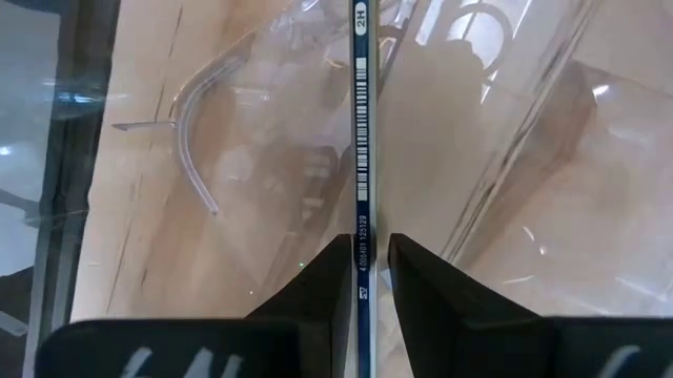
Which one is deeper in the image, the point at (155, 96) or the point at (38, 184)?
Probably the point at (38, 184).

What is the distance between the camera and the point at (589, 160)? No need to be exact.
Around 10 centimetres.

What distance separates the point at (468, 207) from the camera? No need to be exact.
11 centimetres, roughly.

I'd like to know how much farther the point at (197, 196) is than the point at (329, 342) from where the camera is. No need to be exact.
by 7 centimetres

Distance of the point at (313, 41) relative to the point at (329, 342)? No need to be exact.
Best guess: 9 centimetres.

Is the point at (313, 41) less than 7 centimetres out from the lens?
nope

